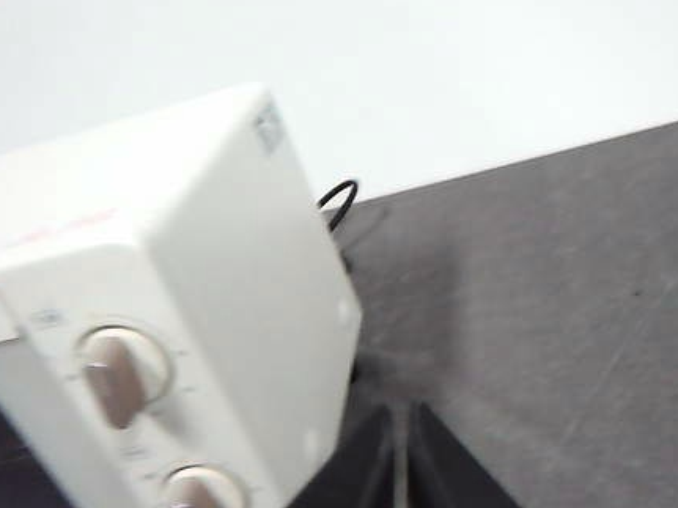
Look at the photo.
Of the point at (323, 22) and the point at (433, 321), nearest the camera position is the point at (433, 321).
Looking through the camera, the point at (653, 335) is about 16.5 inches away.
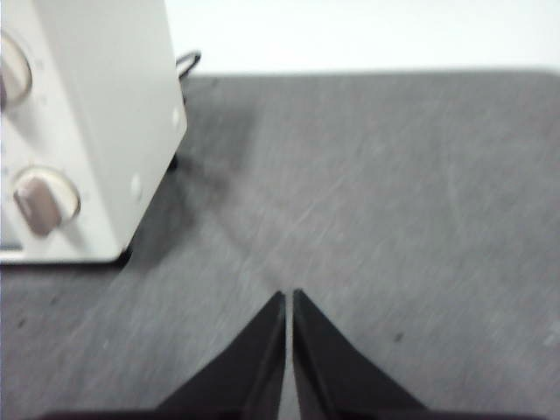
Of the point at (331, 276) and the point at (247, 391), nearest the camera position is the point at (247, 391).
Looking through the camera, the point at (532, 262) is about 11.5 inches away.
